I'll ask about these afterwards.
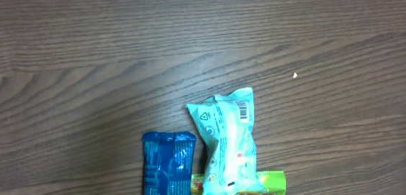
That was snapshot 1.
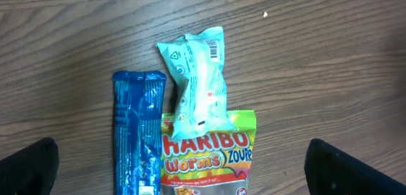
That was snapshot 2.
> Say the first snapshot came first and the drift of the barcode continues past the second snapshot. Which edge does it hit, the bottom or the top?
the top
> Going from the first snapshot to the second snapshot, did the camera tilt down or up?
down
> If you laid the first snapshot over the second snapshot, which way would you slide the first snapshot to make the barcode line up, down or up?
up
